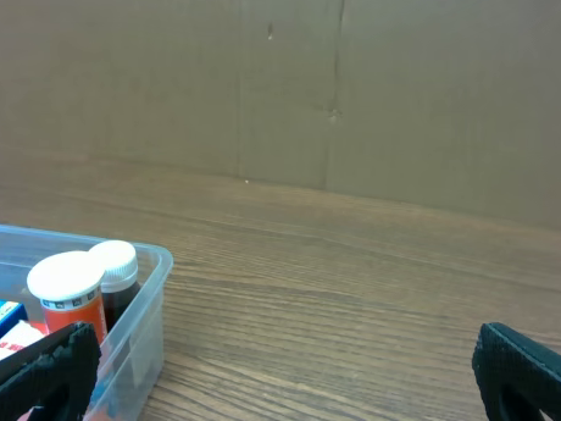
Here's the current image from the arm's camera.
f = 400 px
The arm's lateral step to align the jaws with the bottle at pixel <115, 255> is 4.2 inches to the left.
Counting only the direction the gripper points, the bottle at pixel <115, 255> is ahead of the jaw tips by 5.6 inches.
